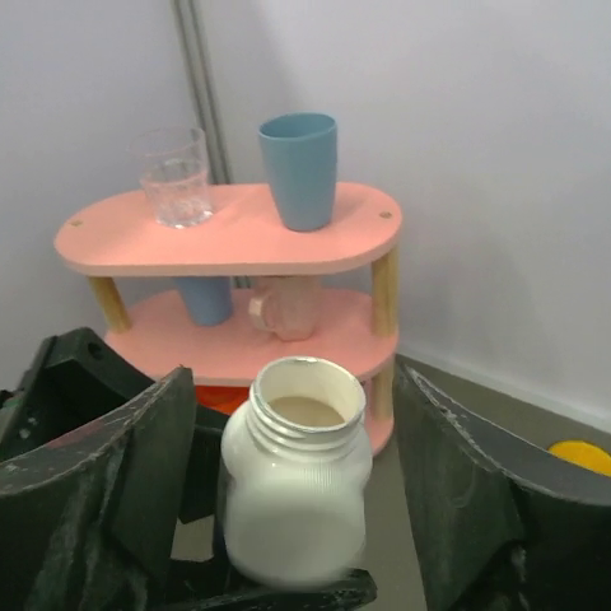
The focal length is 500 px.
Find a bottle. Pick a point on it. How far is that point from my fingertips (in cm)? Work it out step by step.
Where the fingertips would meet: pixel (295, 377), depth ≈ 14.9 cm
Bottle: pixel (295, 446), depth ≈ 14.4 cm
Forward = object depth − fingertip depth = 14.4 − 14.9 = -0.5 cm
Right of the fingertips ≈ 0.0 cm
Down from the fingertips ≈ 1.9 cm
Straight-line distance = √(forward² + right² + down²) = √((-0.5)² + 0.0² + 1.9²) = 2.0 cm
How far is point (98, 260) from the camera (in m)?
0.521
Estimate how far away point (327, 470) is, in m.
0.147
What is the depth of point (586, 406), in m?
0.759
